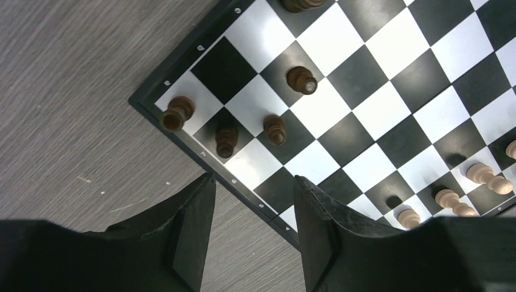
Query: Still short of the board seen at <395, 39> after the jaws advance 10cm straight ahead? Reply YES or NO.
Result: NO
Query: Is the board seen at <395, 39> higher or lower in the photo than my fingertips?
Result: higher
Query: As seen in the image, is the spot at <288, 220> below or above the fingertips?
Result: below
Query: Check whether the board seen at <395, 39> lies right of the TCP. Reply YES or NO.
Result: YES
